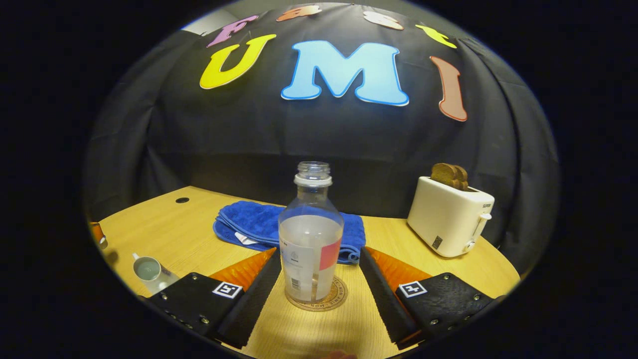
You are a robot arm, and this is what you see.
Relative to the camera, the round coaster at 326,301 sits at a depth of 15.7 centimeters.
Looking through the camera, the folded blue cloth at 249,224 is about 32.3 centimeters away.
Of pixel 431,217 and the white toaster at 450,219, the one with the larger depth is pixel 431,217.
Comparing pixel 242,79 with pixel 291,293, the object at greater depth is pixel 242,79.
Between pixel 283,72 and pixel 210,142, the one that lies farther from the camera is pixel 210,142.
